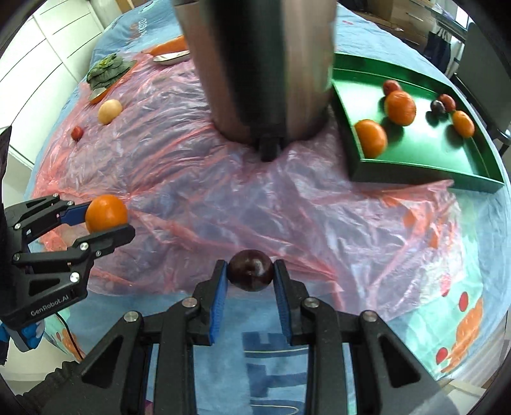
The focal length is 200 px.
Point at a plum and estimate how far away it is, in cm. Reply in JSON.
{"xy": [251, 270], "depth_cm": 10.5}
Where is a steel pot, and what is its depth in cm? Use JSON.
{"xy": [265, 70], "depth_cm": 6.3}
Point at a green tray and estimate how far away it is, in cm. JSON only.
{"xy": [412, 177], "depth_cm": 13.6}
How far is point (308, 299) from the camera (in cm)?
7.9
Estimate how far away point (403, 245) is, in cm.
12.1
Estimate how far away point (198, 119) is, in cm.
22.1
